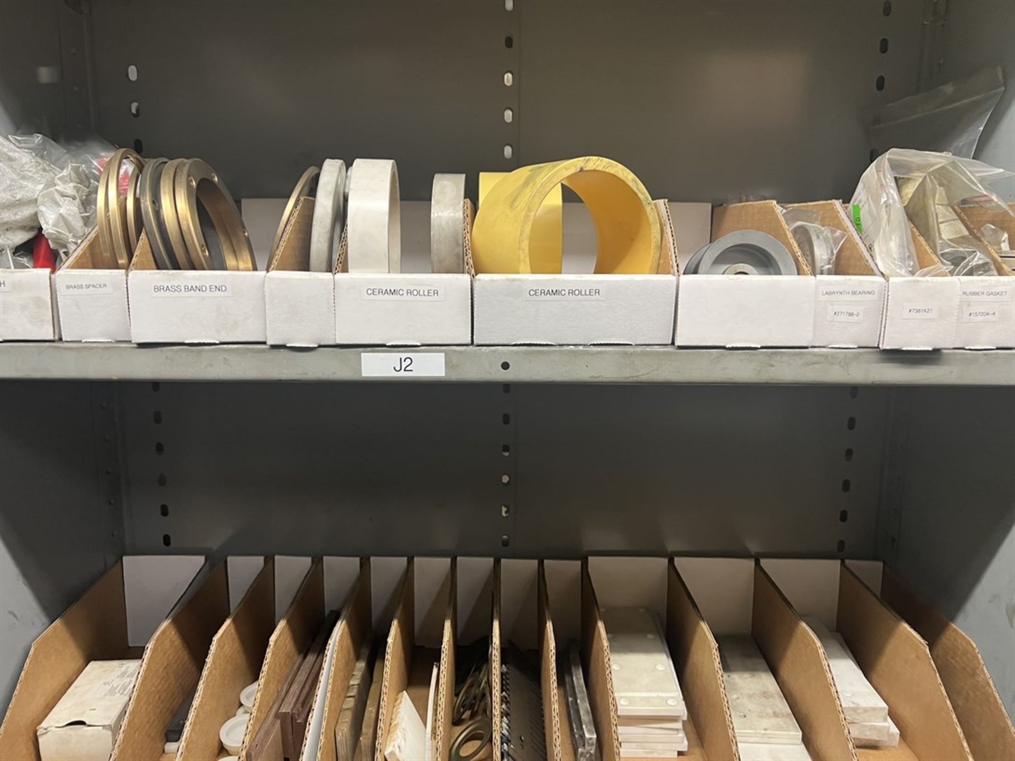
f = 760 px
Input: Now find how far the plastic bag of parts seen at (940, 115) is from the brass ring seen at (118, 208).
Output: Close to 753 mm.
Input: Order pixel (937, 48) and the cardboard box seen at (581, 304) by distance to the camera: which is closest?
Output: Should be the cardboard box seen at (581, 304).
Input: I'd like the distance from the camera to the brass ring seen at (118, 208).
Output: 614 mm or so.
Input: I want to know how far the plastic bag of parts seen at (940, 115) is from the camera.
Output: 738 mm from the camera.
